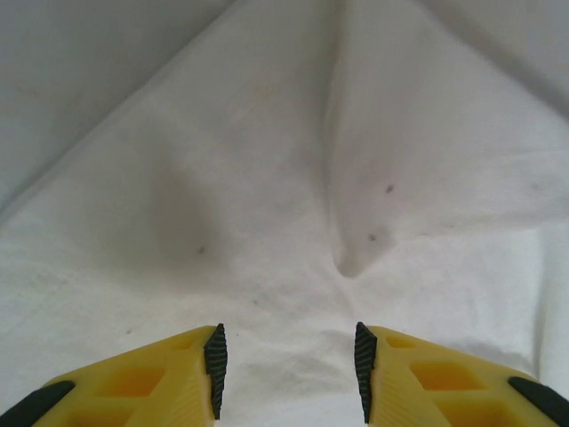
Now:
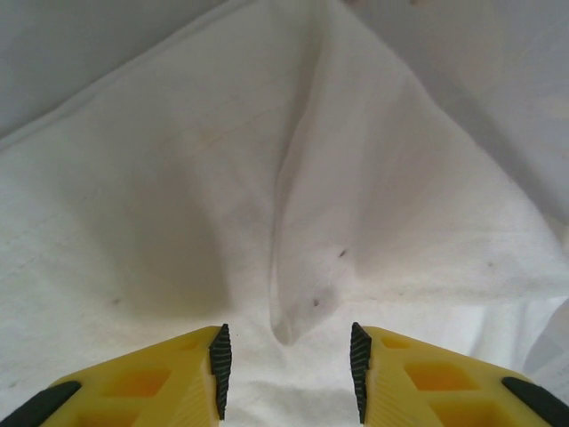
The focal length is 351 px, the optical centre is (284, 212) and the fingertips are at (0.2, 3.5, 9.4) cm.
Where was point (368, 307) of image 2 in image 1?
[421, 244]
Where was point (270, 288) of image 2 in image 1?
[329, 228]
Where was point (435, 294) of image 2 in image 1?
[484, 222]
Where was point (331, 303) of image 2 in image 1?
[384, 240]
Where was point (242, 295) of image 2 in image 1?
[304, 239]
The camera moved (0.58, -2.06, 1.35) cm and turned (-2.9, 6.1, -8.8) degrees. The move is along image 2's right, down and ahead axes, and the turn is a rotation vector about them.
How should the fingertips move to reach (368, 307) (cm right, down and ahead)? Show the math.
Same point in image 1: (421, 244)
Lens distortion: small
With the camera's turn undone = (421, 244) rotated by (2.9, -6.1, 8.8) degrees = (374, 242)
Shift in y = 242 − 307 = -65 px
Pixels from centre = 242 − 212 = 30 px
Depth = (focal length × move down − pixels from centre × move ahead) ÷ shift = (351 × (-2.06) − 30 × 1.35) ÷ (-65) = (-723.06 − 40.5) ÷ (-65) = -763.56 ÷ (-65) = 11.7 cm
Right of the camera = (x − centre x) × depth ÷ focal length = (368 − 284) × 11.7 ÷ 351 = 2.8 cm
Down from the camera = (y − centre y) × depth ÷ focal length = (307 − 212) × 11.7 ÷ 351 = 3.2 cm
Offset = (right, down, depth) − fingertips = (2.8, 3.2, 11.7) − (0.2, 3.5, 9.4) = (2.6, -0.3, 2.3) cm
Between the fingers? no
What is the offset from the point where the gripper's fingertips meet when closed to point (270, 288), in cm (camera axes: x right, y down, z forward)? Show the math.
Same point in image 1: (329, 228)
Lens distortion: small
With the camera's turn undone = (329, 228) rotated by (2.9, -6.1, 8.8) degrees = (290, 214)
Shift in y = 214 − 288 = -74 px
Pixels from centre = 214 − 212 = 2 px
Depth = (focal length × move down − pixels from centre × move ahead) ÷ shift = (351 × (-2.06) − 2 × 1.35) ÷ (-74) = (-723.06 − 2.7) ÷ (-74) = -725.76 ÷ (-74) = 9.8 cm
Right of the camera = (x − centre x) × depth ÷ focal length = (270 − 284) × 9.8 ÷ 351 = -0.4 cm
Down from the camera = (y − centre y) × depth ÷ focal length = (288 − 212) × 9.8 ÷ 351 = 2.1 cm
Offset = (right, down, depth) − fingertips = (-0.4, 2.1, 9.8) − (0.2, 3.5, 9.4) = (-0.6, -1.4, 0.4) cm
Between the fingers? maybe
